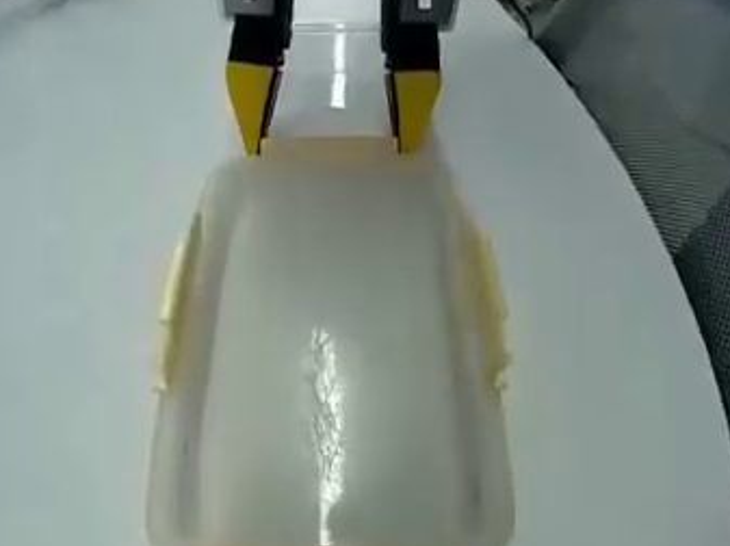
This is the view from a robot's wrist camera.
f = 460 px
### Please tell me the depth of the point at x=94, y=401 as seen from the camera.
15.4 cm.

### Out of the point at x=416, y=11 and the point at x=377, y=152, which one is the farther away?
The point at x=377, y=152.

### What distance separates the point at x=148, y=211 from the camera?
21.8 cm.

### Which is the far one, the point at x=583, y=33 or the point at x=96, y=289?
The point at x=583, y=33.

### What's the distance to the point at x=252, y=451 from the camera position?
13.0 cm.

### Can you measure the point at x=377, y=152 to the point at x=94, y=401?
16.7 cm.

